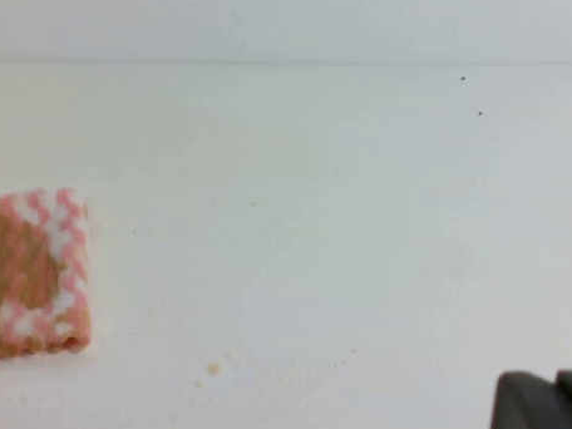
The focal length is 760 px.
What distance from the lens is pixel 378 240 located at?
1.443 feet

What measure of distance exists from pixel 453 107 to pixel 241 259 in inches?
9.76

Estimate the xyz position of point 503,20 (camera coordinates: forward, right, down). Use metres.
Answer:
(0.613, 0.170, -0.153)

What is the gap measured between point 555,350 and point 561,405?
0.985 ft

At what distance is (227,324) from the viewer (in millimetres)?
372

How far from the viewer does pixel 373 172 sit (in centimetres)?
49.7

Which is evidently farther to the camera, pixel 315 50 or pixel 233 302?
pixel 315 50

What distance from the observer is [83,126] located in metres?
0.50

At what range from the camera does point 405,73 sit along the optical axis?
61.8cm

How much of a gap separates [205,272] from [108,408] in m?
0.10

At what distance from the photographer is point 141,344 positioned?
355 millimetres

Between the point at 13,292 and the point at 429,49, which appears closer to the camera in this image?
the point at 13,292

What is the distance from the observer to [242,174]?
480mm

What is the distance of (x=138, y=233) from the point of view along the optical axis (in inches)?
16.55

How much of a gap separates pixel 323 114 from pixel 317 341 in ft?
0.74

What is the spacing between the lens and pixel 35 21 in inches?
21.83

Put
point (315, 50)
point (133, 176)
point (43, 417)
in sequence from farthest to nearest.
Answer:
1. point (315, 50)
2. point (133, 176)
3. point (43, 417)

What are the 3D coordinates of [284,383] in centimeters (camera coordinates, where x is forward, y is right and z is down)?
(34.6, -0.1, 7.7)

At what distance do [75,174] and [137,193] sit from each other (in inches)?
1.64

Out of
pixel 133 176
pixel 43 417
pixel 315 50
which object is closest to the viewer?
pixel 43 417

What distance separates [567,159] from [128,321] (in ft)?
1.07

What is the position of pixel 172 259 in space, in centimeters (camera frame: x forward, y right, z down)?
(40.6, -6.1, 2.4)

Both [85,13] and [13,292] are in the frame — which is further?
[85,13]
